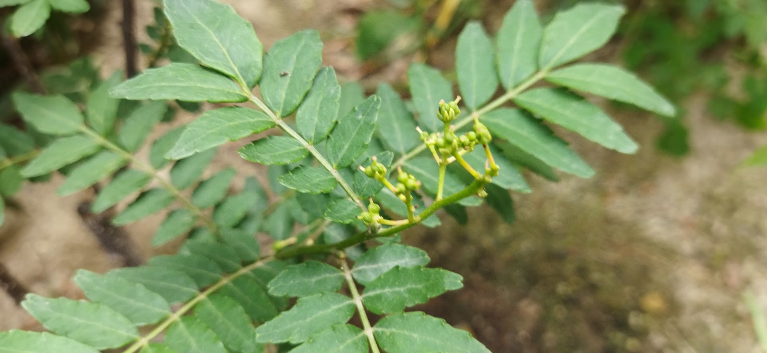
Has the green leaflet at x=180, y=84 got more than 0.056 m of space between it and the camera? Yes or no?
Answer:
yes
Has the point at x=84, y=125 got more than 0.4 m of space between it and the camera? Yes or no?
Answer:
no
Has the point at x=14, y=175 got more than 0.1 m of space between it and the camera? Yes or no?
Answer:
yes
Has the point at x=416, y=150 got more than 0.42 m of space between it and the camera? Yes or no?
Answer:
no
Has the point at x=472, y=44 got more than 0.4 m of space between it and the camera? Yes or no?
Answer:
no
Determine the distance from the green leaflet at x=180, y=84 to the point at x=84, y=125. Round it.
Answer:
Somewhere around 0.07 m.
